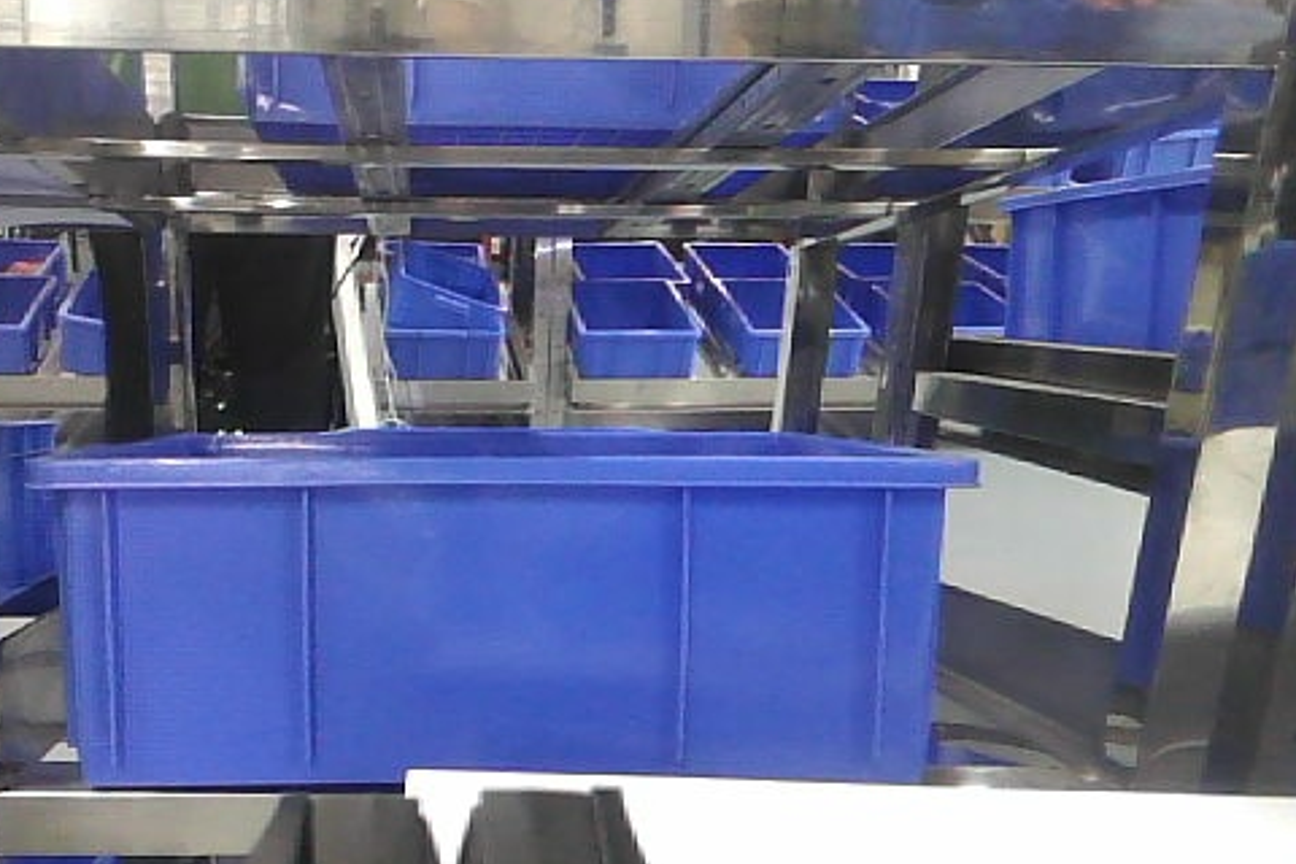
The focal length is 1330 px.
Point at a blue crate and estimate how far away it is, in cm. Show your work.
Position in the image: (606, 598)
Edge pixels: (67, 609), (936, 602)
Size in the image = √((936 − 67)² + (609 − 602)²) = 869 px
Actual size ≈ 43.5 cm
Distance from the camera = focal length × actual size / size in the image = 1330 × 43.5 / 869 = 66.6 cm
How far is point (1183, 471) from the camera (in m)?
0.667
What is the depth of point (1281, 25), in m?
0.599
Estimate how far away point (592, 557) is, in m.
0.661
